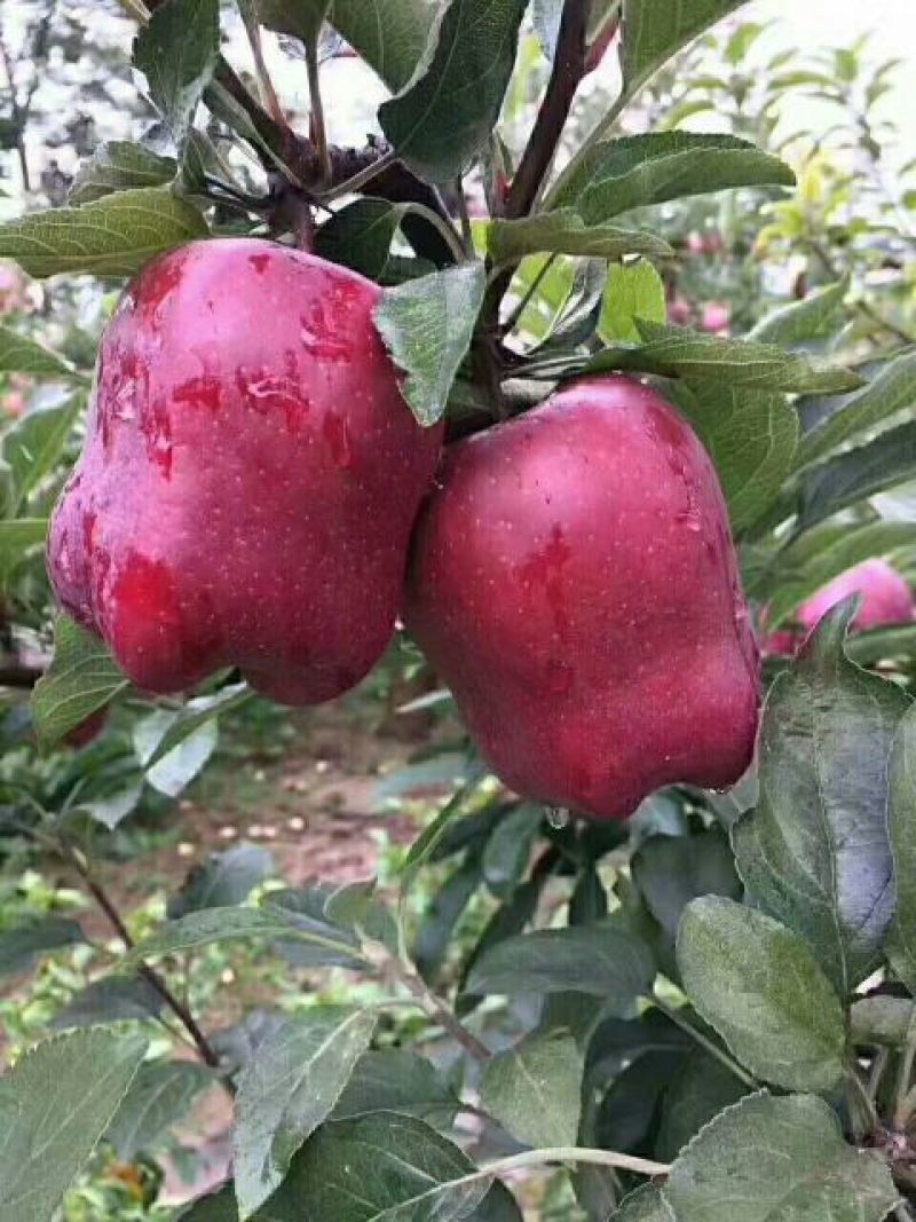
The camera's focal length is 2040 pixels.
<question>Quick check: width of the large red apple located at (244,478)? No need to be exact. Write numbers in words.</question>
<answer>eight centimetres</answer>
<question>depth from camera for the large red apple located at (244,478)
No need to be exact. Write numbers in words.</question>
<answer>thirty-nine centimetres</answer>
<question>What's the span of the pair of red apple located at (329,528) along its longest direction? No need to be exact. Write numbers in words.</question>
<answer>fourteen centimetres</answer>
